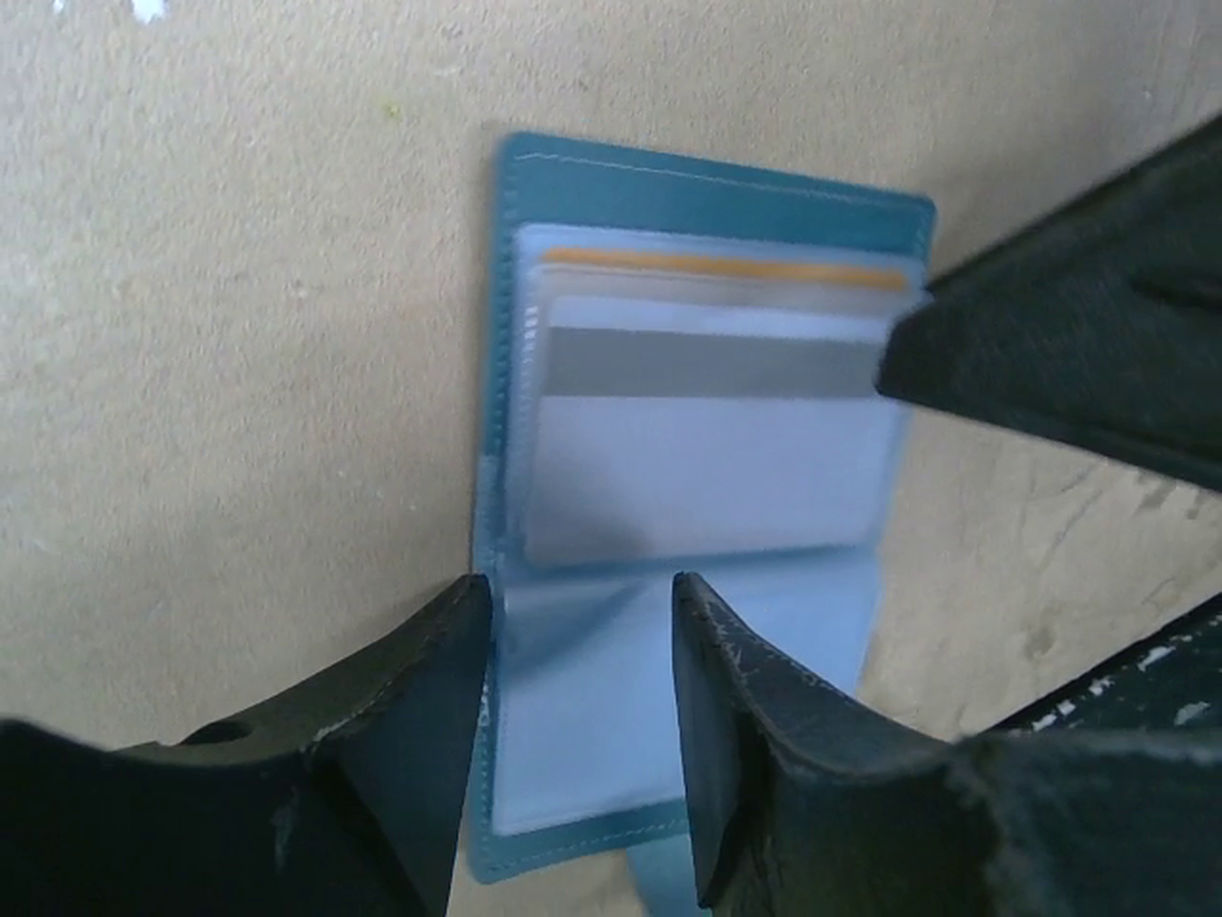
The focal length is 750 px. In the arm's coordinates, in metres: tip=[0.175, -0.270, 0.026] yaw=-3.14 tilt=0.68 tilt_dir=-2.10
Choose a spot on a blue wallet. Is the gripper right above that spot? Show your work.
Blue wallet: at (694, 316)
Where the gripper would land: (570, 579)
Gap right in the picture ≈ 0.025 m
Gap up in the picture ≈ 0.053 m
Picture right, in the arm's axes = (cos(yaw), sin(yaw)) = (cos(-3.14), sin(-3.14)) = (-1.000, -0.002)
Picture up, in the arm's axes = (-sin(yaw), cos(yaw)) = (0.002, -1.000)
Move = gap right × picture right + gap up × picture up = 0.025 × (-1.000, -0.002) + 0.053 × (0.002, -1.000) = (-0.025, -0.053) m
New position = tip + move = (0.175, -0.270) + (-0.025, -0.053) = (0.150, -0.323) m
Length of the move = √((-0.025)² + (-0.053)²) = 0.059 m
Lined up (within 0.02 m)? 0.059 ≥ 0.02, so no
